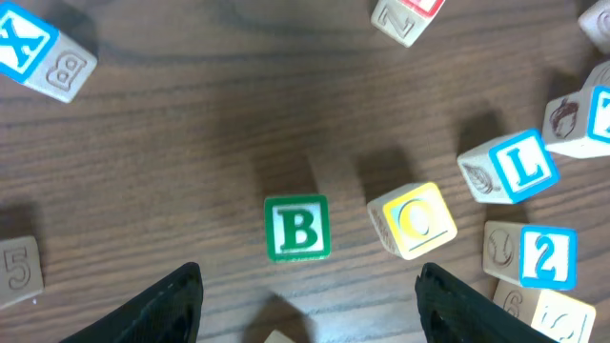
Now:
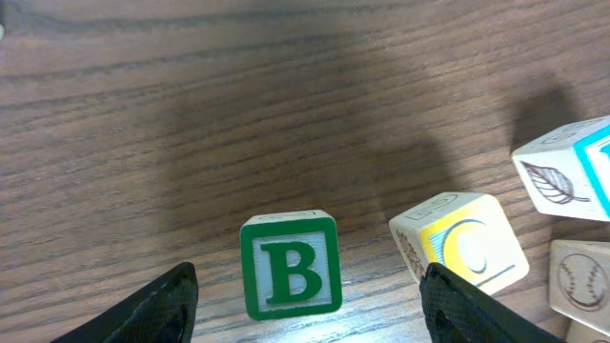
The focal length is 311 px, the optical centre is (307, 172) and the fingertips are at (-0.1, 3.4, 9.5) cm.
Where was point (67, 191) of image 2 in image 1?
[136, 177]
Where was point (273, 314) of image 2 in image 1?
[284, 256]
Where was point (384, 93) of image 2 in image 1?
[365, 113]
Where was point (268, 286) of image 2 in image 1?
[281, 237]
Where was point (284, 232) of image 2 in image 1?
[293, 203]
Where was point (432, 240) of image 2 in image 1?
[392, 212]
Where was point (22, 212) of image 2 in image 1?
[105, 191]
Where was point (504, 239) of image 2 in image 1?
[441, 213]
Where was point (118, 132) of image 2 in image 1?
[174, 136]
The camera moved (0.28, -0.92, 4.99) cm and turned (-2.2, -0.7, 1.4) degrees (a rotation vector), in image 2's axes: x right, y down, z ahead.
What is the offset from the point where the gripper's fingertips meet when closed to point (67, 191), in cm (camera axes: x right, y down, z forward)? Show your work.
Same point in image 1: (136, 177)
Lens distortion: small
Corrected for the turn = (136, 177) rotated by (2.2, 0.7, -1.4) degrees = (141, 169)
Parallax in x = 141 - 67 = 74 px
Pixels from centre = 141 - 307 = -166 px
Depth = (focal length * move right - pixels from centre * move ahead) / parallax = (311 * 0.28 - (-166) * 4.99) / 74 = (87.08 - (-828.34)) / 74 = 915.42 / 74 = 12.4 cm
Right of the camera = (x - centre x) * depth / focal length = (67 - 307) * 12.4 / 311 = -9.6 cm
Down from the camera = (y - centre y) * depth / focal length = (191 - 172) * 12.4 / 311 = 0.8 cm
Offset = (right, down, depth) - fingertips = (-9.6, 0.8, 12.4) - (-0.1, 3.4, 9.5) = (-9.5, -2.6, 2.9) cm
Between the fingers? no
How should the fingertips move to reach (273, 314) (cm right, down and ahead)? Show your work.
Same point in image 1: (284, 256)
Lens distortion: small
Corrected for the turn = (284, 256) rotated by (2.2, 0.7, -1.4) degrees = (290, 244)
Parallax in y = 244 - 314 = -70 px
Pixels from centre = 244 - 172 = 72 px
Depth = (focal length * move down - pixels from centre * move ahead) / parallax = (311 * (-0.92) - 72 * 4.99) / (-70) = (-286.12 - 359.28) / (-70) = -645.4 / (-70) = 9.2 cm
Right of the camera = (x - centre x) * depth / focal length = (273 - 307) * 9.2 / 311 = -1.0 cm
Down from the camera = (y - centre y) * depth / focal length = (314 - 172) * 9.2 / 311 = 4.2 cm
Offset = (right, down, depth) - fingertips = (-1.0, 4.2, 9.2) - (-0.1, 3.4, 9.5) = (-0.9, 0.8, -0.3) cm
Between the fingers? yes
